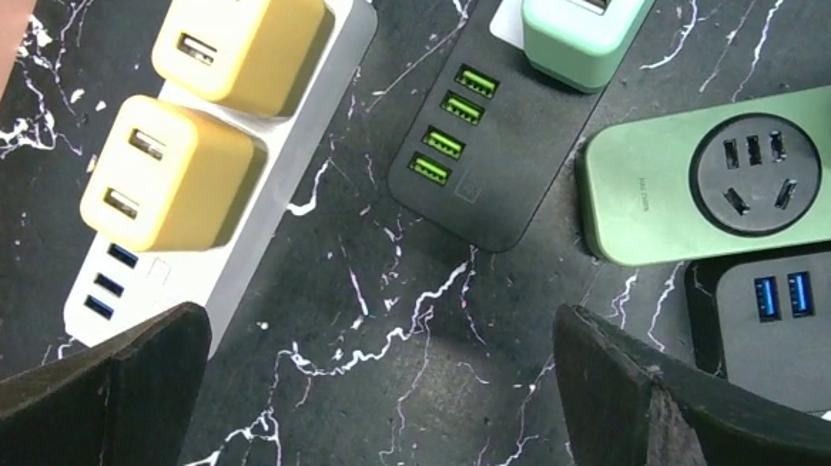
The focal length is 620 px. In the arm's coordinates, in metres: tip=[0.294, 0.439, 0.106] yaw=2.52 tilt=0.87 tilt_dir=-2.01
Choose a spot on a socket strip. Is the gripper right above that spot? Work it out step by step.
Socket strip: at (128, 287)
Where the gripper would land: (431, 285)
Error right in the image ≈ -0.105 m
Error up in the image ≈ 0.001 m
Image right, in the arm's axes = (cos(yaw), sin(yaw)) = (cos(2.52), sin(2.52)) = (-0.813, 0.582)
Image up, in the arm's axes = (-sin(yaw), cos(yaw)) = (-0.582, -0.813)
Move = error right * image right + error up * image up = -0.105 * (-0.813, 0.582) + 0.001 * (-0.582, -0.813) = (0.085, -0.062) m
Target = tip + move = (0.294, 0.439) + (0.085, -0.062) = (0.379, 0.377) m
Distance to move = sqrt(0.085^2 + (-0.062)^2) = 0.105 m
Lined up (within 0.02 m)? 0.105 >= 0.02, so no
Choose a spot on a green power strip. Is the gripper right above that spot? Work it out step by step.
Green power strip: at (649, 227)
Where the gripper would land: (431, 285)
Error right in the image ≈ 0.072 m
Error up in the image ≈ 0.022 m
Image right, in the arm's axes = (cos(yaw), sin(yaw)) = (cos(2.52), sin(2.52)) = (-0.813, 0.582)
Image up, in the arm's axes = (-sin(yaw), cos(yaw)) = (-0.582, -0.813)
Move = error right * image right + error up * image up = 0.072 * (-0.813, 0.582) + 0.022 * (-0.582, -0.813) = (-0.071, 0.024) m
Target = tip + move = (0.294, 0.439) + (-0.071, 0.024) = (0.223, 0.463) m
Distance to move = sqrt((-0.071)^2 + 0.024^2) = 0.075 m
Lined up (within 0.02 m)? 0.075 >= 0.02, so no
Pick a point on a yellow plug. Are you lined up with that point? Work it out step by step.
Yellow plug: at (245, 27)
Where the gripper would land: (431, 285)
Error right in the image ≈ -0.035 m
Error up in the image ≈ 0.073 m
Image right, in the arm's axes = (cos(yaw), sin(yaw)) = (cos(2.52), sin(2.52)) = (-0.813, 0.582)
Image up, in the arm's axes = (-sin(yaw), cos(yaw)) = (-0.582, -0.813)
Move = error right * image right + error up * image up = -0.035 * (-0.813, 0.582) + 0.073 * (-0.582, -0.813) = (-0.014, -0.080) m
Target = tip + move = (0.294, 0.439) + (-0.014, -0.080) = (0.280, 0.359) m
Distance to move = sqrt((-0.014)^2 + (-0.080)^2) = 0.081 m
Lined up (within 0.02 m)? 0.081 >= 0.02, so no
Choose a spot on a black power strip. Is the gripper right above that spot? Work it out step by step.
Black power strip: at (813, 317)
Where the gripper would land: (431, 285)
Error right in the image ≈ 0.119 m
Error up in the image ≈ -0.005 m
Image right, in the arm's axes = (cos(yaw), sin(yaw)) = (cos(2.52), sin(2.52)) = (-0.813, 0.582)
Image up, in the arm's axes = (-sin(yaw), cos(yaw)) = (-0.582, -0.813)
Move = error right * image right + error up * image up = 0.119 * (-0.813, 0.582) + (-0.005) * (-0.582, -0.813) = (-0.094, 0.073) m
Target = tip + move = (0.294, 0.439) + (-0.094, 0.073) = (0.200, 0.512) m
Distance to move = sqrt((-0.094)^2 + 0.073^2) = 0.119 m
Lined up (within 0.02 m)? 0.119 >= 0.02, so no
